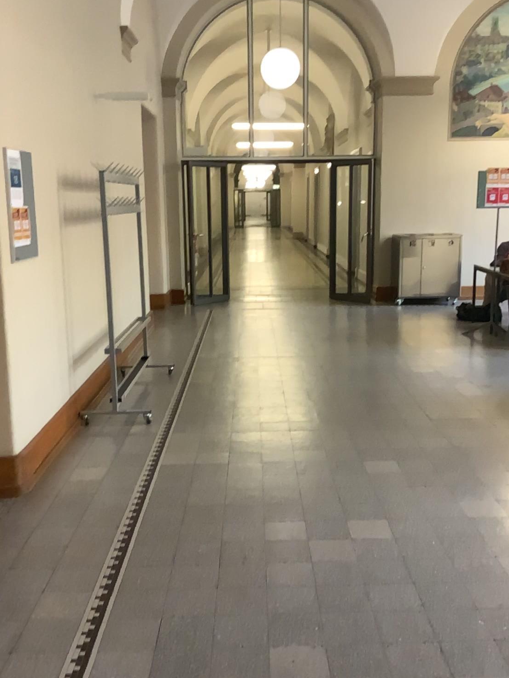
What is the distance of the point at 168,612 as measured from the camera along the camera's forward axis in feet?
9.18

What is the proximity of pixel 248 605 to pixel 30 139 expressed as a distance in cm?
281

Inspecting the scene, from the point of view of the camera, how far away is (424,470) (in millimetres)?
4130

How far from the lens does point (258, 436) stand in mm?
4742

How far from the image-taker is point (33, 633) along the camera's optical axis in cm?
268

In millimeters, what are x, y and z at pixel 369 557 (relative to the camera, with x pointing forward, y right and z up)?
(3184, 496, -943)

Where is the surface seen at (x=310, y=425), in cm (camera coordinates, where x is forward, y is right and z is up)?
(492, 37, -58)

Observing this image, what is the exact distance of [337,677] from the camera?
7.90 ft

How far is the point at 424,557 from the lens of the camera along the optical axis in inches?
125

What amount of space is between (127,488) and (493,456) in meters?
2.12

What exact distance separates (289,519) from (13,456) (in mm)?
1515

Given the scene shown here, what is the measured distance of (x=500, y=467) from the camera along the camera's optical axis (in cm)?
416

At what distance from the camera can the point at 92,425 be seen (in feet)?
16.4

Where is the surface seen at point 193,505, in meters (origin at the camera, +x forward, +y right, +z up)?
(3.74, -0.31, -0.84)

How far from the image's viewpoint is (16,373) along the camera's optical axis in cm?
397
